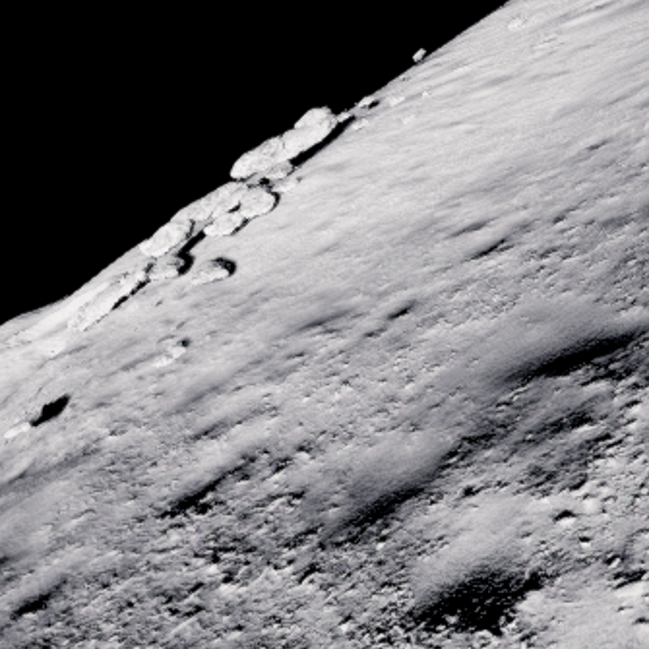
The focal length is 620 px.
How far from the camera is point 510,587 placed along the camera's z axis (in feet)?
10.1

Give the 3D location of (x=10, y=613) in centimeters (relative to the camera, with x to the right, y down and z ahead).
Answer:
(-245, 225, 568)

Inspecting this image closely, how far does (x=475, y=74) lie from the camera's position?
51.4ft

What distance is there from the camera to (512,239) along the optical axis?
23.3ft

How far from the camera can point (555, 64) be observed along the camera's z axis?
43.5 feet

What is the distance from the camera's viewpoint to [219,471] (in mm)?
6049

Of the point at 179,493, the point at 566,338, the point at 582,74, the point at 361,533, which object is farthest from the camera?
the point at 582,74

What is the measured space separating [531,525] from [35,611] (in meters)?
4.14

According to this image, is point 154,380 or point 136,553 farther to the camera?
point 154,380

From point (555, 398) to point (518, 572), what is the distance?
134cm

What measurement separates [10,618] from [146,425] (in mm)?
2679

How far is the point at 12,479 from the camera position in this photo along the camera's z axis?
947 centimetres

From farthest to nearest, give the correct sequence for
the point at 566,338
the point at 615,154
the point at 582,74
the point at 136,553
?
the point at 582,74
the point at 615,154
the point at 136,553
the point at 566,338

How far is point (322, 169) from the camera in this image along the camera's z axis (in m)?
14.7

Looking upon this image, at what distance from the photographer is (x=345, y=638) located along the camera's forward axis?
350cm

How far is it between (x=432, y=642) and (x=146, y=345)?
28.7 ft

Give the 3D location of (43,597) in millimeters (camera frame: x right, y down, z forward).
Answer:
(-2202, 2135, 5648)

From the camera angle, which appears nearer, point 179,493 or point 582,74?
point 179,493

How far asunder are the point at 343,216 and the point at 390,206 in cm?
109

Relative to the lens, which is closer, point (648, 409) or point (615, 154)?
point (648, 409)

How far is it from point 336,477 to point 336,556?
2.97 feet

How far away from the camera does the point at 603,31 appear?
1354 centimetres

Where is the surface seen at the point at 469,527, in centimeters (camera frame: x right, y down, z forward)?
(83, 112, 357)
